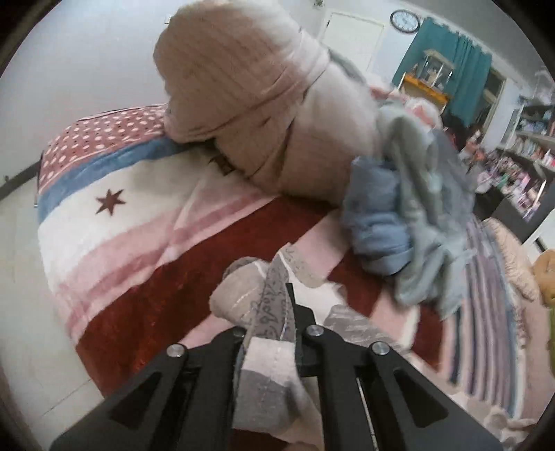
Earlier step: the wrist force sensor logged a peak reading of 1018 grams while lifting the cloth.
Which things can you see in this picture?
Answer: There is a black gripper holding pale patterned cloth, a striped cover with stars, a large pinkish bundle, some blue and grey clothes, a round wall clock and a teal curtain.
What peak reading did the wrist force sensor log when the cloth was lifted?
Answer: The sensor logged a peak reading of 1018 grams.
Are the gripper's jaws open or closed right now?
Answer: Closed on some fabric
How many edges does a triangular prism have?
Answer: Nine edges
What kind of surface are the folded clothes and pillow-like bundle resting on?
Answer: A bed with a striped cover
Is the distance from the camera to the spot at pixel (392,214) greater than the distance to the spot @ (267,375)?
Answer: yes
